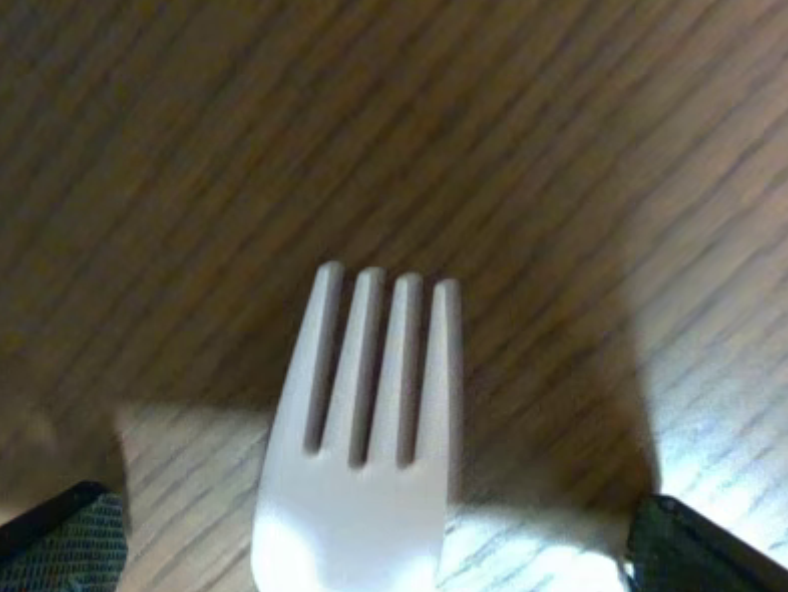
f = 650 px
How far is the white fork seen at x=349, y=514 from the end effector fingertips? Approximately 0.5 in.
